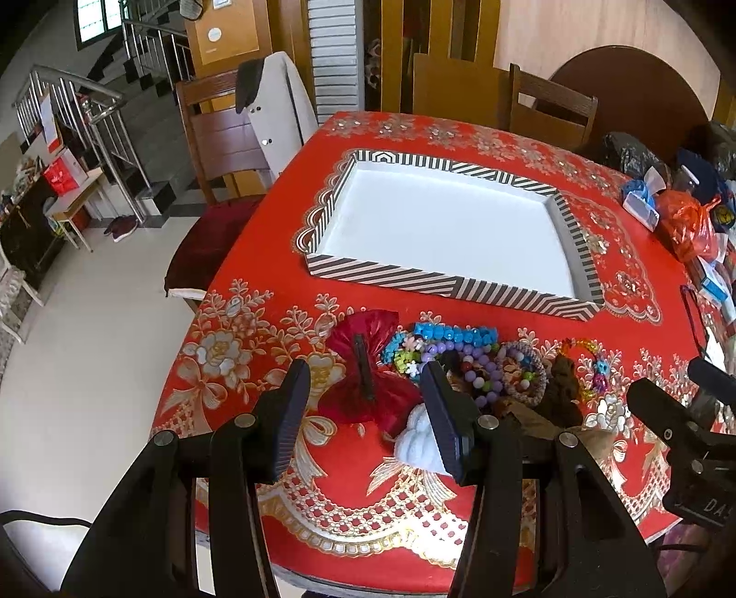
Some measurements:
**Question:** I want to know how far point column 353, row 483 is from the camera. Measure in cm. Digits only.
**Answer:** 18.3

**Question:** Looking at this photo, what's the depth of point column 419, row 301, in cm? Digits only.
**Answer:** 27.5

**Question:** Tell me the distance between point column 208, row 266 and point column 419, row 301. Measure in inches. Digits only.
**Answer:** 26.7

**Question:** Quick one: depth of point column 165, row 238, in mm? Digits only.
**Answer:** 1471

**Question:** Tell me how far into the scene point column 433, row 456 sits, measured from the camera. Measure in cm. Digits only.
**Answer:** 16.4

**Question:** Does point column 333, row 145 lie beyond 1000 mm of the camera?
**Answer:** No

